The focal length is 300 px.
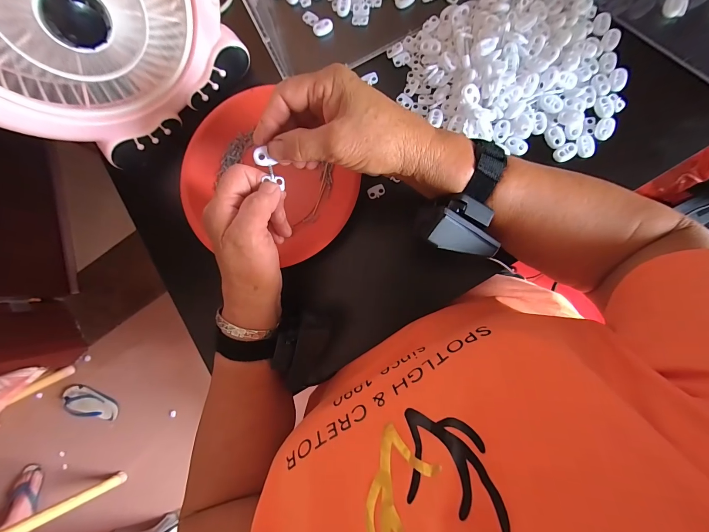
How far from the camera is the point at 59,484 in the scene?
1.19m

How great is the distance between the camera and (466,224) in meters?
0.23

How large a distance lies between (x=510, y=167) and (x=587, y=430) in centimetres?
17.5

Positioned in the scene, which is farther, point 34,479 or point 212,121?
point 34,479

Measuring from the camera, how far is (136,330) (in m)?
1.26

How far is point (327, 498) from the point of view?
0.18 m

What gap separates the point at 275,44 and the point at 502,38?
0.24 m

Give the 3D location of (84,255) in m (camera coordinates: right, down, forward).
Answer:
(-1.147, -0.044, 1.292)

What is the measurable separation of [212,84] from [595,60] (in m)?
0.40

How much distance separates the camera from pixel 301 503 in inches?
7.38

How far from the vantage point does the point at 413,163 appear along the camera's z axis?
0.734 ft

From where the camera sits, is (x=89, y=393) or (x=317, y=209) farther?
(x=89, y=393)

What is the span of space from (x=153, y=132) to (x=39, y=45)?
0.10 m

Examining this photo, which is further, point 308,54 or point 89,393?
point 89,393

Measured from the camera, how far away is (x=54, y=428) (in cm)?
122.6

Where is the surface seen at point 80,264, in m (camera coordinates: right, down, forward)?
(-1.140, -0.005, 1.266)

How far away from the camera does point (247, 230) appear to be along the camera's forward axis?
22.0 centimetres

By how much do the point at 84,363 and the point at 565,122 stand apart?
1.67m

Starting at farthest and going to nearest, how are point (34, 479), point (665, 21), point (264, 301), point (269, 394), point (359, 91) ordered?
1. point (34, 479)
2. point (665, 21)
3. point (269, 394)
4. point (264, 301)
5. point (359, 91)

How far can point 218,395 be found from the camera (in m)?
0.27

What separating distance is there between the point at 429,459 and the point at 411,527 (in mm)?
31

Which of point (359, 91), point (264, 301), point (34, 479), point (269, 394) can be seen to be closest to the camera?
point (359, 91)

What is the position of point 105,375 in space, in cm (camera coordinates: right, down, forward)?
(-100.1, 44.2, 122.6)
